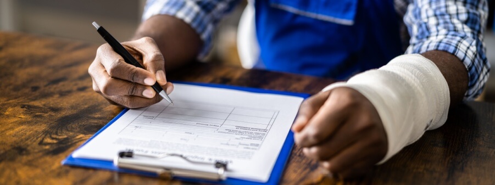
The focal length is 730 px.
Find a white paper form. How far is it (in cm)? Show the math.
Pixel: (204, 130)
Endpoints: (72, 155), (290, 125)
Size in pixels = sqrt((290 - 72)^2 + (155 - 125)^2) = 220 px
True size: about 23.9 cm
Depth = focal length * true size / size in pixels = 730 * 23.9 / 220 = 79.3 cm
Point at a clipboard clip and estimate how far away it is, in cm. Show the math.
Pixel: (170, 171)
Endpoints: (114, 159), (225, 173)
Size in pixels = sqrt((225 - 114)^2 + (173 - 159)^2) = 112 px
True size: about 10.7 cm
Depth = focal length * true size / size in pixels = 730 * 10.7 / 112 = 69.7 cm
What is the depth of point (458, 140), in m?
0.808
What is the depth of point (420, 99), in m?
0.745
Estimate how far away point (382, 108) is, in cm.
69.5
